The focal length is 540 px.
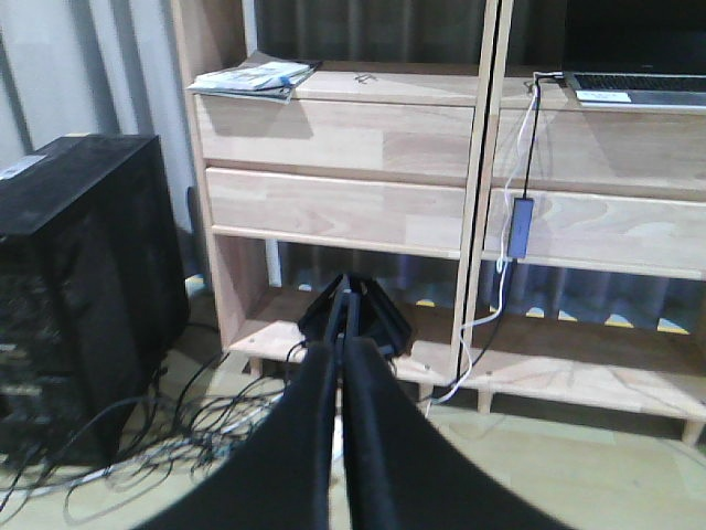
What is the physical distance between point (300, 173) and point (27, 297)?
559 millimetres

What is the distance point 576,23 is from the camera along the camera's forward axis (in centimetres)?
106.5

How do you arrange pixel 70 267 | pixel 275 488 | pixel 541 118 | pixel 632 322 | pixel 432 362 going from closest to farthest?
1. pixel 275 488
2. pixel 541 118
3. pixel 70 267
4. pixel 432 362
5. pixel 632 322

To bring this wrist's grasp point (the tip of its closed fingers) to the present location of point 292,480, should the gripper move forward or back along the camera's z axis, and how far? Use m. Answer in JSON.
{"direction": "back", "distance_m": 0.053}

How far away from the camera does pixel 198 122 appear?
3.655 ft

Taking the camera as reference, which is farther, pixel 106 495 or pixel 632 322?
pixel 632 322

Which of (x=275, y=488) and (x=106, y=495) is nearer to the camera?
(x=275, y=488)

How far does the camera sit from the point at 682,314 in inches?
56.18

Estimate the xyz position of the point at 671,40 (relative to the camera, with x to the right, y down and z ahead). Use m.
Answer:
(0.623, -0.382, 1.033)

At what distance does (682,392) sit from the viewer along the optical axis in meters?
1.23

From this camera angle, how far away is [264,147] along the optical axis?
110.9cm

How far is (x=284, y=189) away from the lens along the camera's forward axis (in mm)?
1143

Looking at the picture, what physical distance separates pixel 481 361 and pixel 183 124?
41.36 inches

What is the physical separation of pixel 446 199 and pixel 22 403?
96.6cm

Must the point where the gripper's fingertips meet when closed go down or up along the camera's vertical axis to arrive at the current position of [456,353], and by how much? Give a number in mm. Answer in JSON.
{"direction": "down", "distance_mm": 225}

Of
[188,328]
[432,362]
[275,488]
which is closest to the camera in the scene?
[275,488]

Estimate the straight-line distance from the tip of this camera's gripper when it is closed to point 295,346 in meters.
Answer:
1.29

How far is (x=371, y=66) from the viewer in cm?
120.9

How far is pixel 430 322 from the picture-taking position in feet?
4.77

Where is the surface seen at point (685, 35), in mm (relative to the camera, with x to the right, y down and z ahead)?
(647, -389, 1029)

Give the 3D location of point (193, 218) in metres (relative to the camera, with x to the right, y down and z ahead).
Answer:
(-0.454, -0.075, 1.677)

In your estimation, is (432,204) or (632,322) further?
(632,322)

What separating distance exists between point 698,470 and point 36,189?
1514 millimetres

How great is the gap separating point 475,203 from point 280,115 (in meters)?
0.42

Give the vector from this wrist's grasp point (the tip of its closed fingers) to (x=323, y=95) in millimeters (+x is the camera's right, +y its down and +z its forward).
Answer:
(-33, -308, 910)

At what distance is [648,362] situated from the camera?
1.32m

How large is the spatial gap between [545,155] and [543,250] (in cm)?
19.4
